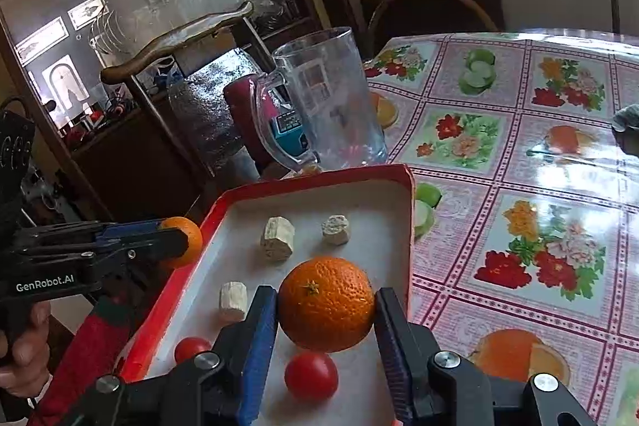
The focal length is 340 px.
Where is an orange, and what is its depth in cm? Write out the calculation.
Pixel: (325, 300)
Edge pixels: (278, 304), (374, 304)
Size in the image = 374 - 278 = 96 px
True size ~ 3.3 cm
Depth = focal length * true size / size in the image = 340 * 3.3 / 96 = 11.7 cm
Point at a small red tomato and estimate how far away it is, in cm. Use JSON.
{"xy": [309, 375], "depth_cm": 17.8}
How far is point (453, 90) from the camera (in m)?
0.397
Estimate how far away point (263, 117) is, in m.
0.306
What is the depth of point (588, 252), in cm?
19.3
